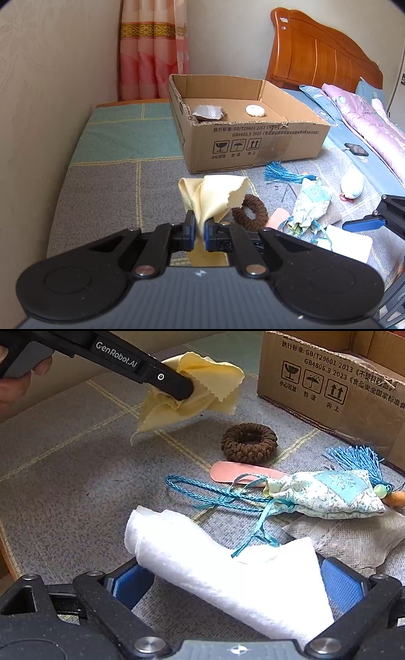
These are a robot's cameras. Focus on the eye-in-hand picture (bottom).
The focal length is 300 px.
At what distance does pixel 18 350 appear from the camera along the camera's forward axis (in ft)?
0.452

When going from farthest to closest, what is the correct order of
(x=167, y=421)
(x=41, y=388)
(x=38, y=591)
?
(x=41, y=388), (x=167, y=421), (x=38, y=591)

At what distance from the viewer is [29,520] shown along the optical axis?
7.50 inches

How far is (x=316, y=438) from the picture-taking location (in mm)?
254

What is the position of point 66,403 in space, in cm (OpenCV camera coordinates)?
(-15.4, -10.0, 29.7)

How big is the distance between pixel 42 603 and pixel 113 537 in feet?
0.366

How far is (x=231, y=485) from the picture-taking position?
212 mm

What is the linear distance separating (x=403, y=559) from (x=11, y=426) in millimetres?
382

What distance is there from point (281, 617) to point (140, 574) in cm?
5.8

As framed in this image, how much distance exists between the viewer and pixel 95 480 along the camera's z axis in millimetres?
219

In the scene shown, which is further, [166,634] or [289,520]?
[289,520]

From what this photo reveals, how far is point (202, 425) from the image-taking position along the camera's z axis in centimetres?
26.3

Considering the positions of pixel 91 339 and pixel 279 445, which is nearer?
pixel 91 339

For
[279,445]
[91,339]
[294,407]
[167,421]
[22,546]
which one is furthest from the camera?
[294,407]

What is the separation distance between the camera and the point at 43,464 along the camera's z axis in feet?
0.755

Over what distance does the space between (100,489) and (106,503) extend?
1.6 cm

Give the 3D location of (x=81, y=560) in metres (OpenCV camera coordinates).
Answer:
(-0.076, 0.040, 0.172)

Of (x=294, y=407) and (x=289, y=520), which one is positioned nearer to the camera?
(x=289, y=520)

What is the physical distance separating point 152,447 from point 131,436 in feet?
0.084

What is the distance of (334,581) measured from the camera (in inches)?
4.31

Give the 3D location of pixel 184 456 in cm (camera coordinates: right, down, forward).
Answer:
(-1.5, -3.0, 23.6)

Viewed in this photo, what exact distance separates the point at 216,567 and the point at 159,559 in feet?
0.074

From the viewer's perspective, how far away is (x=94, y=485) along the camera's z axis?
8.45 inches
